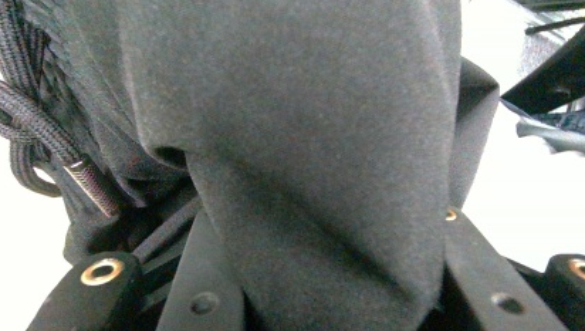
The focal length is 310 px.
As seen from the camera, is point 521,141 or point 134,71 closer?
point 134,71

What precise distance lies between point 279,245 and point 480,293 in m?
0.039

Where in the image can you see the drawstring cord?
(36, 129)

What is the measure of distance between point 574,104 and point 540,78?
5.6 cm

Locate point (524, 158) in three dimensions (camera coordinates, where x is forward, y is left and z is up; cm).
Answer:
(32.2, -24.5, 0.8)

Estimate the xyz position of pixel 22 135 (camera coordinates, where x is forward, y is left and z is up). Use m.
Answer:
(0.108, 0.096, 0.011)

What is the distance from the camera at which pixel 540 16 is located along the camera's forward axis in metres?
1.018

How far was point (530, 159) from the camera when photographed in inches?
12.61

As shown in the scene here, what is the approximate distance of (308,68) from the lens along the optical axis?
54mm

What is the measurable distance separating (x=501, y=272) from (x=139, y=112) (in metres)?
0.081

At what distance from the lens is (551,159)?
316mm

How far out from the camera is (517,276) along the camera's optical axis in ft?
0.200

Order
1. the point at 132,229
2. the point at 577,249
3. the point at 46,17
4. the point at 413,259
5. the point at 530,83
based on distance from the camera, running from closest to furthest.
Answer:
the point at 413,259, the point at 46,17, the point at 132,229, the point at 577,249, the point at 530,83

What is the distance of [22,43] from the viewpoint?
0.314ft

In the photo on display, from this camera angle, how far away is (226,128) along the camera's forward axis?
0.058 metres

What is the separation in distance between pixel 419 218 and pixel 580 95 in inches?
17.10

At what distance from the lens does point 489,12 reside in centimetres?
96.3

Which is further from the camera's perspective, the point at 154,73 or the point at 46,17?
the point at 46,17
